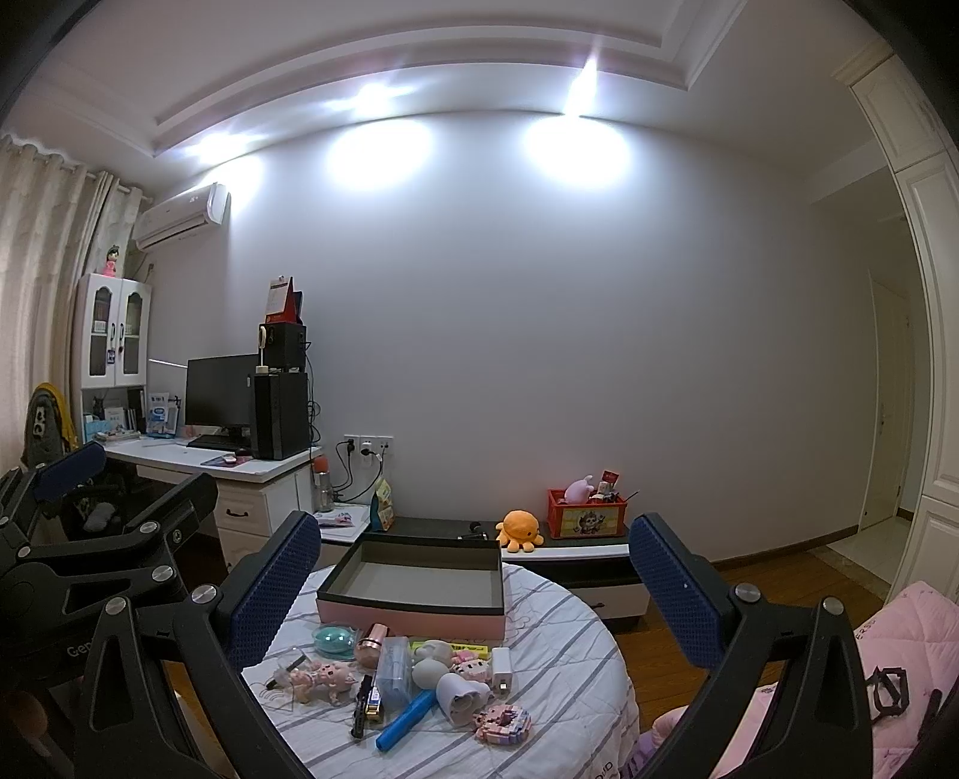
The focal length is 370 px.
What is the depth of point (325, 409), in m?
1.697
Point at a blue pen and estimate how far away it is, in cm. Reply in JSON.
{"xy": [414, 712], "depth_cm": 29.4}
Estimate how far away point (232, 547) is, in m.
1.210
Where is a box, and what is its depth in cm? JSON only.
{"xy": [431, 588], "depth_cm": 59.5}
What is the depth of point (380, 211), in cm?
161.3
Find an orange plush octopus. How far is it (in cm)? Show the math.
Location: (517, 528)
Edges: (499, 531), (538, 531)
Apparent size = 538 - 499 = 39 px
Real size ≈ 15.6 cm
Depth = focal length × real size / apparent size = 370 × 15.6 / 39 = 148.0 cm
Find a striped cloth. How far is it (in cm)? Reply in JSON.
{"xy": [570, 680], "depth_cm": 35.8}
